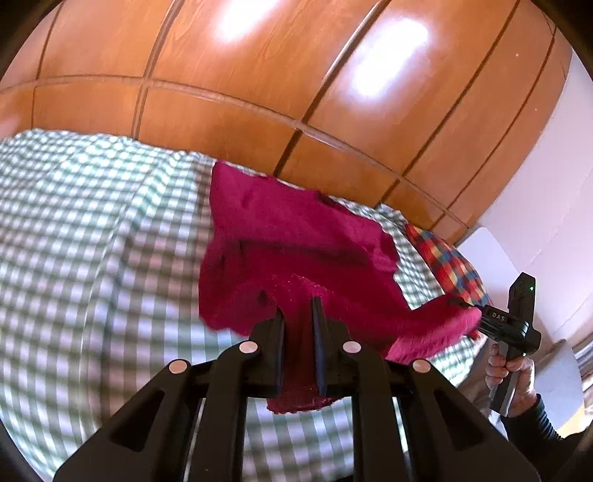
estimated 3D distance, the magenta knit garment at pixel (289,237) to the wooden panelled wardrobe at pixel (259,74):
36.2 centimetres.
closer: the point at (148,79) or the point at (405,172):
The point at (148,79).
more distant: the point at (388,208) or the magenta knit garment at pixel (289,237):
The point at (388,208).
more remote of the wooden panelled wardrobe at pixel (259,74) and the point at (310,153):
The point at (310,153).
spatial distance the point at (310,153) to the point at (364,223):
23.1 centimetres.
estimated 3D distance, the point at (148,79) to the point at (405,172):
77.2 centimetres.
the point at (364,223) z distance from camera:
49.6 centimetres.
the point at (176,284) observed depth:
23.6 centimetres.
